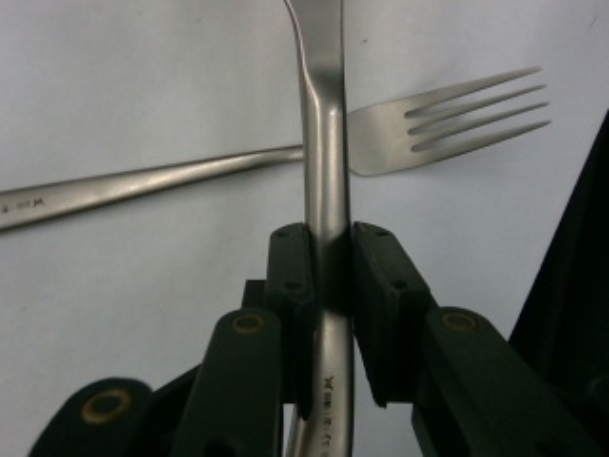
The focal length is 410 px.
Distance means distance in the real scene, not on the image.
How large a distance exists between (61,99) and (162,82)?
0.107 ft

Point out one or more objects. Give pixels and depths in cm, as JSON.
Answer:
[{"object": "silver metal table knife", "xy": [326, 143], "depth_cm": 8.6}, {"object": "silver metal fork", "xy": [176, 176], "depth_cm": 13.2}]

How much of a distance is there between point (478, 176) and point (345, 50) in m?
0.064

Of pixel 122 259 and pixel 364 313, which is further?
pixel 122 259

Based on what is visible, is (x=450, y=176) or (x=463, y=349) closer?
(x=463, y=349)

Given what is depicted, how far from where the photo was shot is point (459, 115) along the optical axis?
0.144 meters

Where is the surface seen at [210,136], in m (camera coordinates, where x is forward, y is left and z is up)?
(0.135, 0.031, 0.030)

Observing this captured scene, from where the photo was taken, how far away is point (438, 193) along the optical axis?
14.4 centimetres

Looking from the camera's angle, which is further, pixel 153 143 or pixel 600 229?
pixel 600 229

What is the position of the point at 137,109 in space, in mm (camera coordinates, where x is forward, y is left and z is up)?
(132, 54, 39)

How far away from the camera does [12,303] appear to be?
12.8 centimetres

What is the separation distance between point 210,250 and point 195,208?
1.5 centimetres

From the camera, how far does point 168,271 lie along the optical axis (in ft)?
0.439

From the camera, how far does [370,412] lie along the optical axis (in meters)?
0.140

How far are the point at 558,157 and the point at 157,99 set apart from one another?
0.463ft

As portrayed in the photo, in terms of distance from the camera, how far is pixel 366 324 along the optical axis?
8.2 cm

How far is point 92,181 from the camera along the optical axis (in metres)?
0.129

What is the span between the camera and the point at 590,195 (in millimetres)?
159
